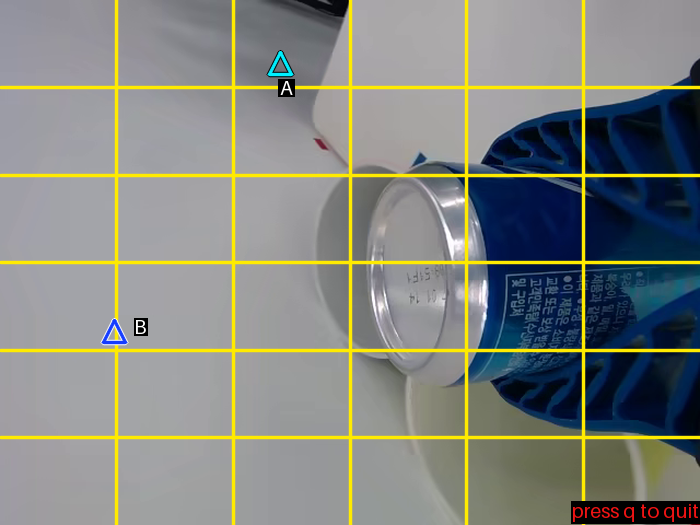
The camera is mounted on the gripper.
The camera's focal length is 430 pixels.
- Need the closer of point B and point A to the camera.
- point B
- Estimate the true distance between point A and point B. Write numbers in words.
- ninety centimetres
